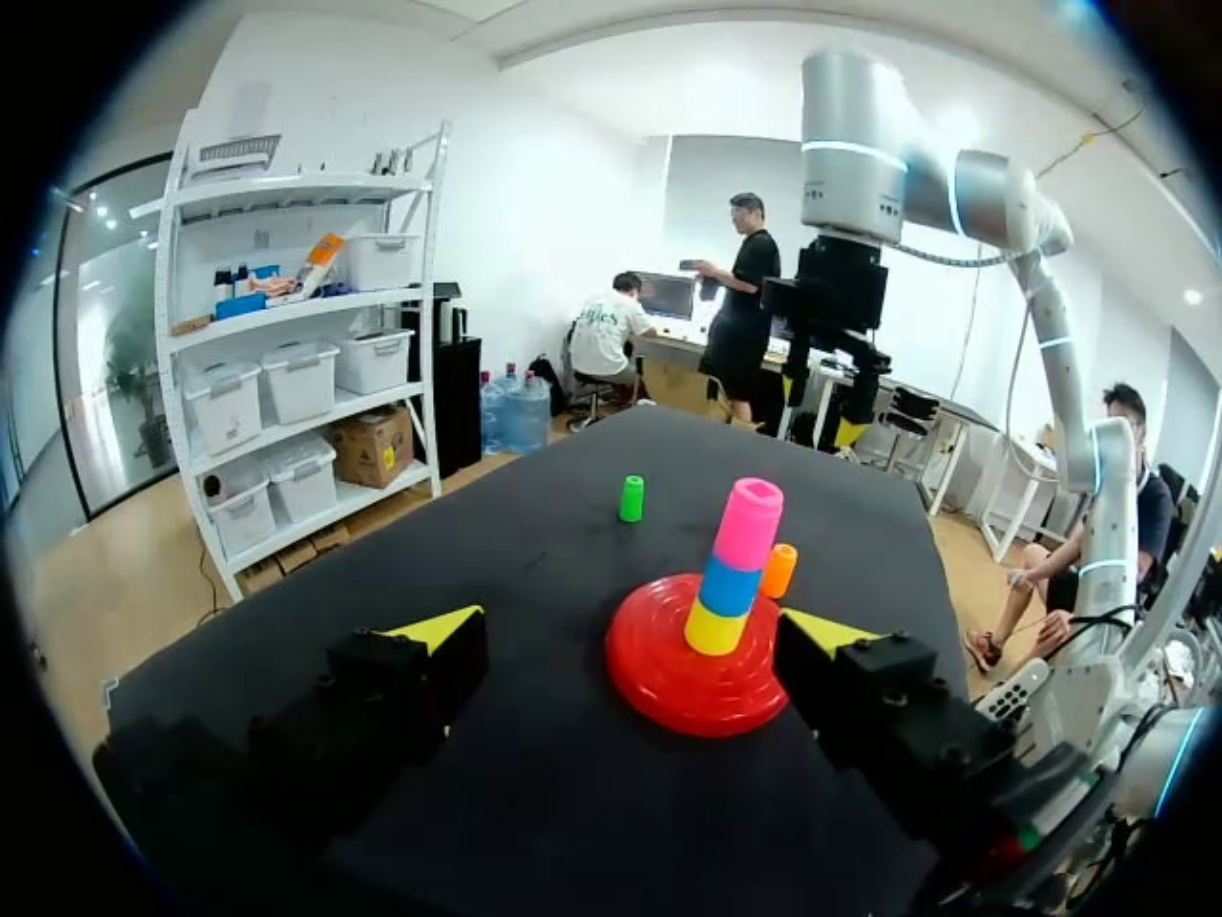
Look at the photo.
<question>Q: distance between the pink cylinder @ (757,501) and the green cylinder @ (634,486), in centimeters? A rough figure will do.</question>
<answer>26</answer>
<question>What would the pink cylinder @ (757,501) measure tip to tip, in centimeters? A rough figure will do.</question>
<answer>6</answer>
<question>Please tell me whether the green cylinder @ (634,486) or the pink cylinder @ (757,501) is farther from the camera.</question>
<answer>green cylinder</answer>
